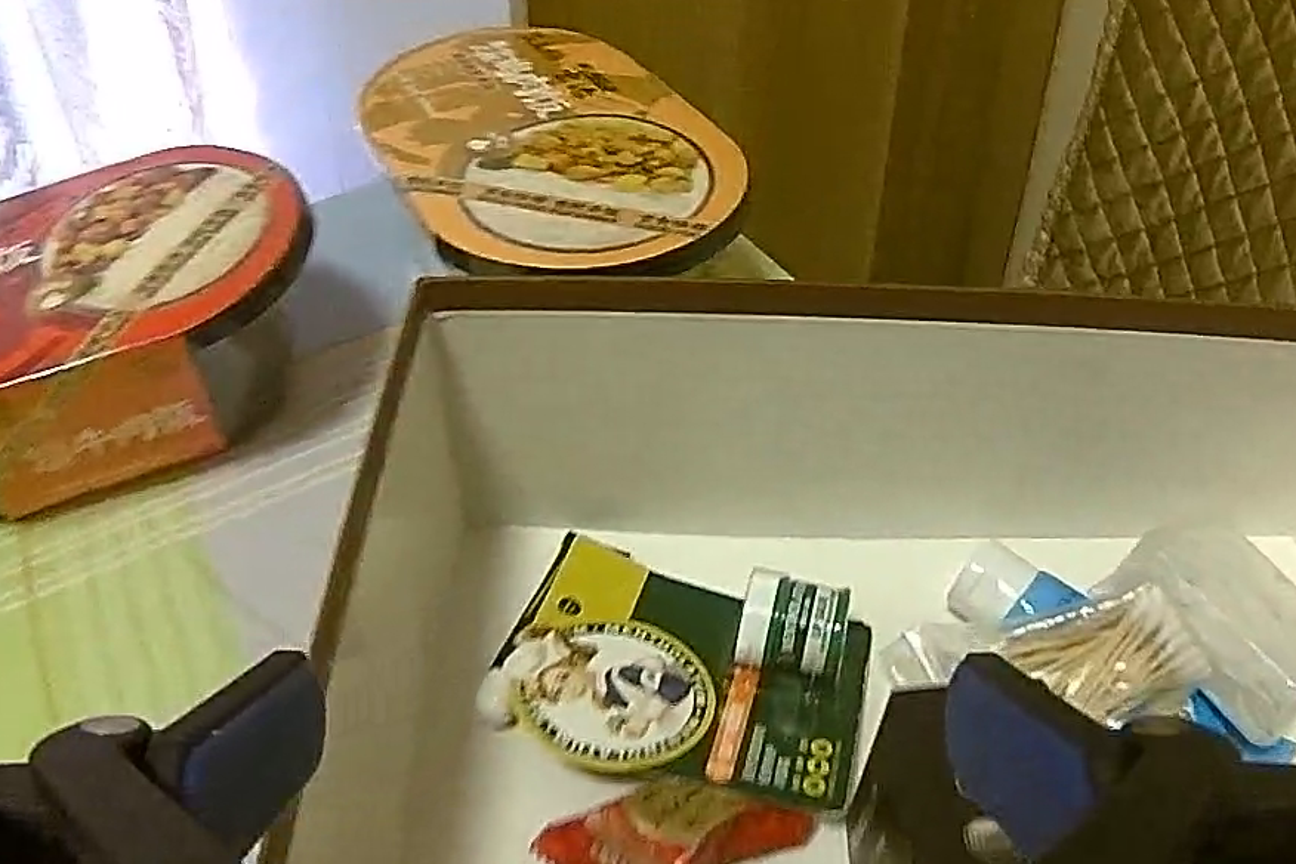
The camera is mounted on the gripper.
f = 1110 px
closest to lens, the red snack packet at [645, 851] or the white box at [712, 429] = red snack packet
the red snack packet at [645, 851] to the white box at [712, 429] straight line (cm) = 14
max dimension of the green Mentholatum pack at [638, 670] (cm) = 12
